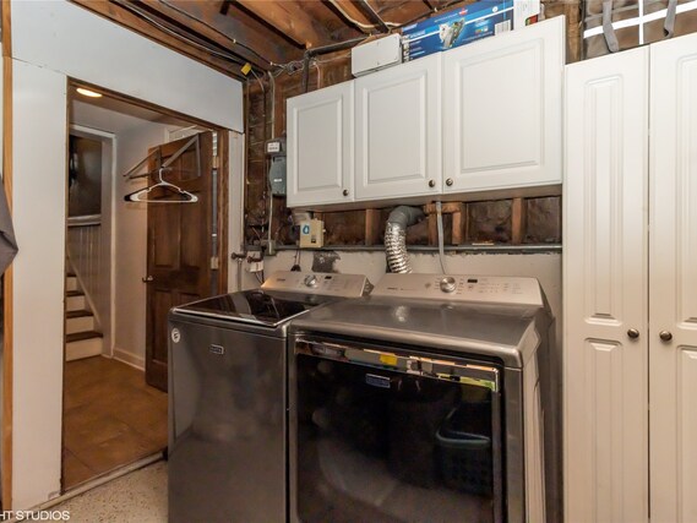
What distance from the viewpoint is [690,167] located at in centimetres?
106

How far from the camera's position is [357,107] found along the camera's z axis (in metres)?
1.84

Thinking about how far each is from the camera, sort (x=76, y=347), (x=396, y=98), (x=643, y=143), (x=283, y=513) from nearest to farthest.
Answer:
1. (x=643, y=143)
2. (x=283, y=513)
3. (x=396, y=98)
4. (x=76, y=347)

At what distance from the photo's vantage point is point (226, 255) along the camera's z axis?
2.61 metres

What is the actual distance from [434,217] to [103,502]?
2192 millimetres

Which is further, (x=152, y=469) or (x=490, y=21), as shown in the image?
(x=152, y=469)

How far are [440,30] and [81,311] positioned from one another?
4.64 m

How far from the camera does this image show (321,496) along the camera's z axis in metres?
1.28

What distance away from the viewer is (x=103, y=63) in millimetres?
1946

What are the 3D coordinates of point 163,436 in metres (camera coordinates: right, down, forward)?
(-1.23, 1.17, 2.48)

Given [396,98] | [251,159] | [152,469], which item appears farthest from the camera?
[251,159]

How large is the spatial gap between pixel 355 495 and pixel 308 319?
611mm

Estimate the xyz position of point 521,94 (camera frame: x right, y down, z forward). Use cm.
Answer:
(67, -65, 138)

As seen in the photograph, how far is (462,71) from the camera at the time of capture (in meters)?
1.52

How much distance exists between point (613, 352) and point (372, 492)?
3.02ft

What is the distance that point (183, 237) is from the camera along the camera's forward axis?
2999 millimetres

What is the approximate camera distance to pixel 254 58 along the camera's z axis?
8.04ft

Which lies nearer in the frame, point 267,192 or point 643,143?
point 643,143

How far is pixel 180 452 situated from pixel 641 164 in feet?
6.85

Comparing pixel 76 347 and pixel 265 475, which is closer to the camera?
pixel 265 475

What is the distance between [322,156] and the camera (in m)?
1.97

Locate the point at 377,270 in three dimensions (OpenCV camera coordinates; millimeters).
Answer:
(171, 48, 2065)

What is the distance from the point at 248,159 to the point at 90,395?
240cm
